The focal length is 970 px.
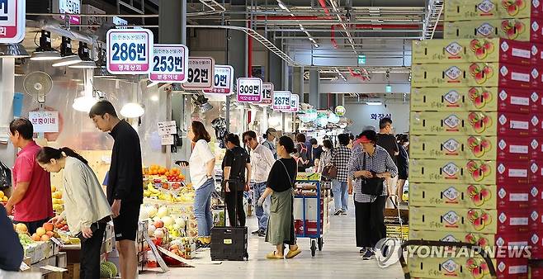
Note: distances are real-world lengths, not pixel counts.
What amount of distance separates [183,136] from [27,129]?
9367mm

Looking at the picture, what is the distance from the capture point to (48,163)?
321 inches

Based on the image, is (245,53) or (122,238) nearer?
(122,238)

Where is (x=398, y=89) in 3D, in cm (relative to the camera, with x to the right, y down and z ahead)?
(517, -203, 3931)

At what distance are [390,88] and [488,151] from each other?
108 feet

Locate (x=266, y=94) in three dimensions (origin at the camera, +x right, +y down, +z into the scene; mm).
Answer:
(-144, -1206, 25969)

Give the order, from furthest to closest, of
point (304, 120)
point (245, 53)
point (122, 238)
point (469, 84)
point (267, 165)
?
point (304, 120) > point (245, 53) > point (267, 165) > point (122, 238) > point (469, 84)

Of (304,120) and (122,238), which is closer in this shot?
(122,238)

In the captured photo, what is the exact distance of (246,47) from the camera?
23.4 metres

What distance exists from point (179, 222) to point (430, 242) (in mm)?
7484

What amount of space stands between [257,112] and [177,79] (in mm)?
12544

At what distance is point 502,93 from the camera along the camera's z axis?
20.4 feet

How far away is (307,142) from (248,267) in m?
16.5

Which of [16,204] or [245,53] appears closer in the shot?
[16,204]

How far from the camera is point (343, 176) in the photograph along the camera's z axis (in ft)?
61.2

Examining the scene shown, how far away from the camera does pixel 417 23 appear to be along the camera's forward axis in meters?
22.4

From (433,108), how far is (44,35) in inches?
251

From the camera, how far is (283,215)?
1217 centimetres

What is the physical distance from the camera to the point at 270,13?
2128cm

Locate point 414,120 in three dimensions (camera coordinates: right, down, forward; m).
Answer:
(0.95, -0.12, 6.43)

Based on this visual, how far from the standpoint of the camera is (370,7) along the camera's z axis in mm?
20375

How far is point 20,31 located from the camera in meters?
8.64

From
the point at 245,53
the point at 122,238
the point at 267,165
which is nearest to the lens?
the point at 122,238
